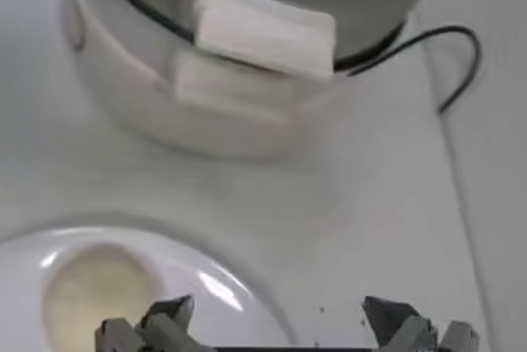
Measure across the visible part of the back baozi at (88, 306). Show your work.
True size ≈ 8.7 cm
Edge pixels: (53, 348), (132, 255)
Size in the image = √((132 - 53)² + (348 - 255)²) = 122 px
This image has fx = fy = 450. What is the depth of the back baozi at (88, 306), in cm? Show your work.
Depth = focal length · true size / size in the image = 450 · 8.7 / 122 = 32.1 cm
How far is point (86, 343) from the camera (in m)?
0.335
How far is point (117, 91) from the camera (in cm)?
41.2
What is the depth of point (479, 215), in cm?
49.4
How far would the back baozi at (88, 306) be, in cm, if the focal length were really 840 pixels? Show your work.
Depth = focal length · true size / size in the image = 840 · 8.7 / 122 = 59.9 cm
